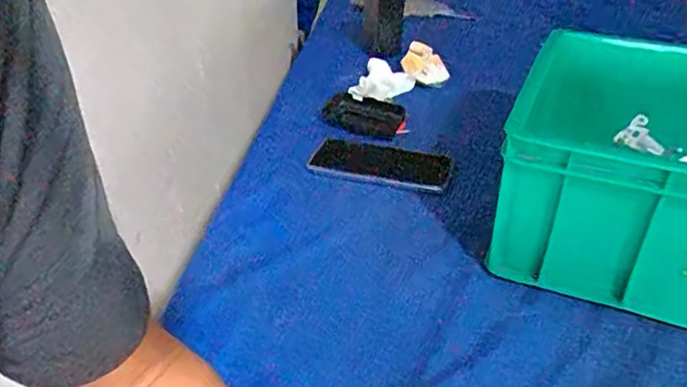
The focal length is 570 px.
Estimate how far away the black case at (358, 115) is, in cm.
76.5
